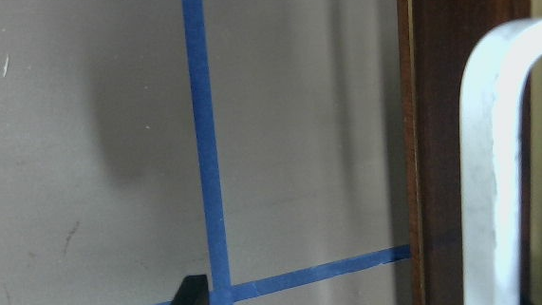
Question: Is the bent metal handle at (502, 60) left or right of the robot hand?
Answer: Right

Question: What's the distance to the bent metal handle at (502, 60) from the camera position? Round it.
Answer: 5 in

